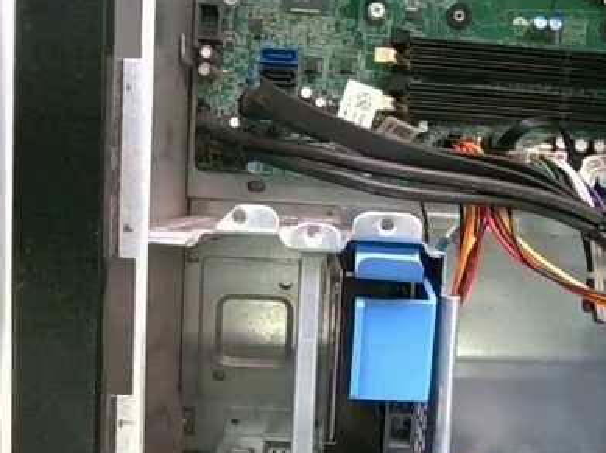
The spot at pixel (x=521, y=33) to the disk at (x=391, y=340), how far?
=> 19.6 cm.
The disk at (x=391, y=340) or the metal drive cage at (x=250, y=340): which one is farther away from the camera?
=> The metal drive cage.
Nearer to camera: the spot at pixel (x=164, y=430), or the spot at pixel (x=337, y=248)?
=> The spot at pixel (x=337, y=248).
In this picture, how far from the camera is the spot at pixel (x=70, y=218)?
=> 13.7 cm.
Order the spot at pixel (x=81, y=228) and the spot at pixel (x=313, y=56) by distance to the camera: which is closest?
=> The spot at pixel (x=81, y=228).
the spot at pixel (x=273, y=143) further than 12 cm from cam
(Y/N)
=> Y.
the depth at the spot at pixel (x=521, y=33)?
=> 28.5 cm.
